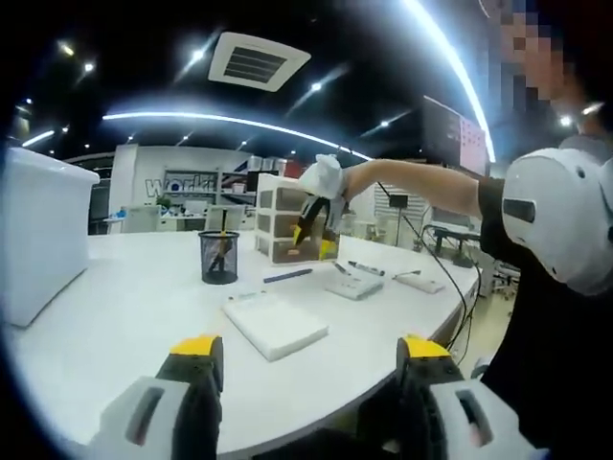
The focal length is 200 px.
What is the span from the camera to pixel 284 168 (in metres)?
5.56

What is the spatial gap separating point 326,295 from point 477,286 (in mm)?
617

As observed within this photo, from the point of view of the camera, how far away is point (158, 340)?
0.17 m

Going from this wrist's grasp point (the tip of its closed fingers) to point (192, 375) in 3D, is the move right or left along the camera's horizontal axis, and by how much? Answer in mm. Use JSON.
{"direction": "left", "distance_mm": 42}

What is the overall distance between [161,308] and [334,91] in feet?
10.97

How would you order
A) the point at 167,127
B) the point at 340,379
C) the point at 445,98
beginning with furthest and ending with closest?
the point at 167,127 → the point at 445,98 → the point at 340,379

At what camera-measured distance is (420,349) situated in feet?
0.28

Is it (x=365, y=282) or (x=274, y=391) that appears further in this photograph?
(x=365, y=282)

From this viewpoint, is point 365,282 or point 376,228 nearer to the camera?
point 365,282

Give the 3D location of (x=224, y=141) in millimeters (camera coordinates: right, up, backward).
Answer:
(-2220, 2670, -4427)

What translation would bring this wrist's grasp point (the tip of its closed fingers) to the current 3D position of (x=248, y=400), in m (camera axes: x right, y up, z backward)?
(-0.050, -0.082, -0.004)

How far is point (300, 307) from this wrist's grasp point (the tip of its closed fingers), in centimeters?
20.1

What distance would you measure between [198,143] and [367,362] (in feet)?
19.00

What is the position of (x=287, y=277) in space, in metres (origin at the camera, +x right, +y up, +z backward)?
(-0.051, -0.075, -0.452)

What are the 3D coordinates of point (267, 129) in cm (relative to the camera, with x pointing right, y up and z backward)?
(-96.8, 260.6, -401.5)

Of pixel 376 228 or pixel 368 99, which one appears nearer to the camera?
pixel 368 99

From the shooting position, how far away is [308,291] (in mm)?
383

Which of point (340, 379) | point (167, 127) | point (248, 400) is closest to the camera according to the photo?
point (248, 400)

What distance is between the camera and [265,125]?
3.43 metres

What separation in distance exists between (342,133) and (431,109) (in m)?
3.68

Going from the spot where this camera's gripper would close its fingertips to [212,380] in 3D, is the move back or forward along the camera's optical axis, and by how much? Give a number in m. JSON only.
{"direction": "back", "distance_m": 0.064}

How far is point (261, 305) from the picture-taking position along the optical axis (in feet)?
0.91

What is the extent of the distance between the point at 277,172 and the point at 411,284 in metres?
3.03

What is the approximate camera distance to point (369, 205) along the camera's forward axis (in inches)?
225.66

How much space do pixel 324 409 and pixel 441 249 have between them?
1.19 metres

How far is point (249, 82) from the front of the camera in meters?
1.81

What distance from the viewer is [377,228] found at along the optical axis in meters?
4.78
